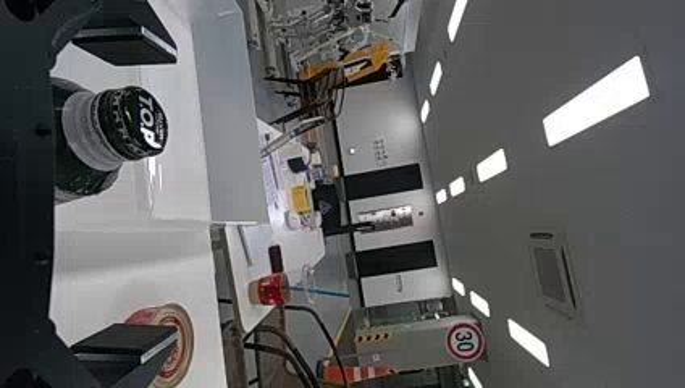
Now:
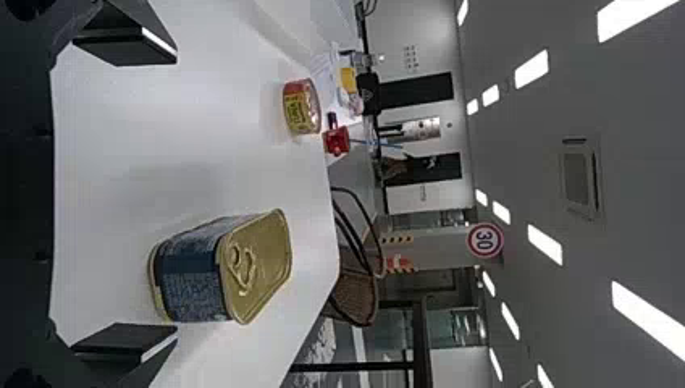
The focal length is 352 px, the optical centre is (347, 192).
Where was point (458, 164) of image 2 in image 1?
[432, 252]
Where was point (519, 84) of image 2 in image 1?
[482, 178]
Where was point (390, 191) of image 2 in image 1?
[365, 282]
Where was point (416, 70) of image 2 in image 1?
[385, 161]
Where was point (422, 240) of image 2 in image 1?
[401, 337]
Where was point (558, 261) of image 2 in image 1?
[544, 361]
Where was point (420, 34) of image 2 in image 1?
[388, 129]
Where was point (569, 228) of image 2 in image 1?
[550, 326]
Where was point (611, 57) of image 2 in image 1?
[563, 160]
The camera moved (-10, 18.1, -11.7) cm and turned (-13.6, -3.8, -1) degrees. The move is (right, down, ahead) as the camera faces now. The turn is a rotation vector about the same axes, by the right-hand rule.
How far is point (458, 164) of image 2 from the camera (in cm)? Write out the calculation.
Match in image 1: (432, 252)
Lens distortion: small
With the camera's turn undone = (432, 252) rotated by (13.6, 3.8, 1) degrees = (456, 170)
Disparity in y = 170 - 164 = 6 px, too small to triangulate
Estimated depth ≈ 889.3 cm
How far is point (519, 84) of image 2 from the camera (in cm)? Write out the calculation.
Match in image 1: (482, 178)
Lens distortion: small
With the camera's turn undone = (482, 178) rotated by (13.6, 3.8, 1) degrees = (516, 93)
Disparity in y = 93 - 84 = 9 px, too small to triangulate
Estimated depth ≈ 520.4 cm
